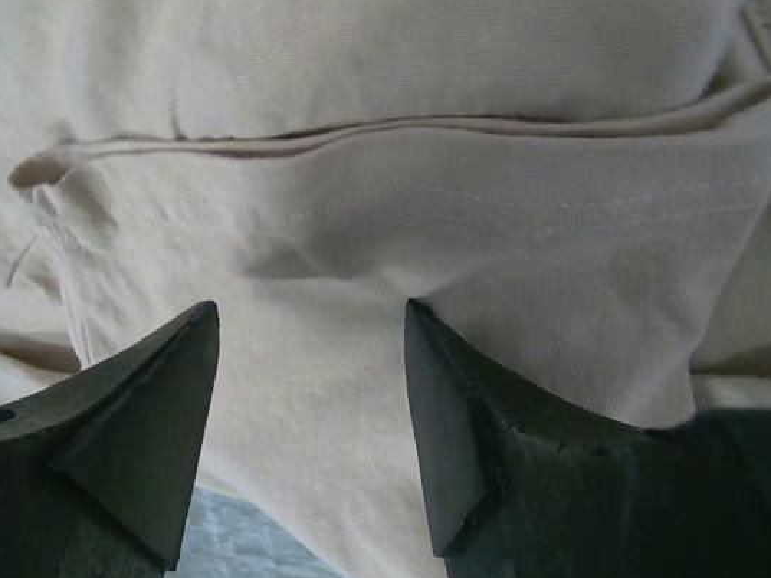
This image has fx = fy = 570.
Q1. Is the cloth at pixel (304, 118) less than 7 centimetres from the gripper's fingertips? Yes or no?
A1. yes

